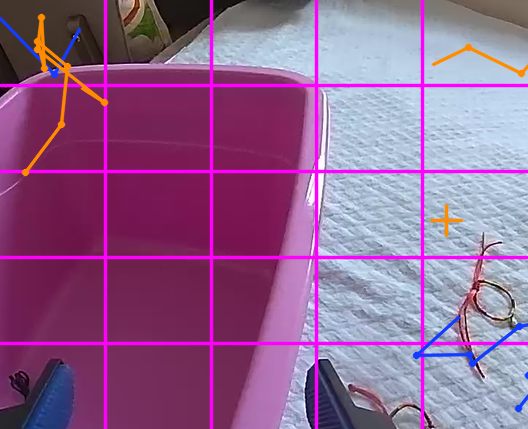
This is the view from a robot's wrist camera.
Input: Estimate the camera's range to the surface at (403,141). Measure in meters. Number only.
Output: 0.576
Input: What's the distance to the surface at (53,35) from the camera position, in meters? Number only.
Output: 0.762
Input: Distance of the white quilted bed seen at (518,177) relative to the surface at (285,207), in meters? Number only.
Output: 0.361
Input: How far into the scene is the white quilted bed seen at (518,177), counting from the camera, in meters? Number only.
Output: 0.527
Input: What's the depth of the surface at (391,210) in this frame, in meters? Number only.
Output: 0.480
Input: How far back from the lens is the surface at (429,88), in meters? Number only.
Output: 0.689
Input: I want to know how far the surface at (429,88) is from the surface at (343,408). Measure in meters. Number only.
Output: 0.693
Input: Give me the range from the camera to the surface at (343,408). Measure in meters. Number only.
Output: 0.097
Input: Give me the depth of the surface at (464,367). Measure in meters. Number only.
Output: 0.345
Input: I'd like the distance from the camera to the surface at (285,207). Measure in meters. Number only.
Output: 0.367
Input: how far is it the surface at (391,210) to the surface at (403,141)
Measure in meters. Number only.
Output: 0.141
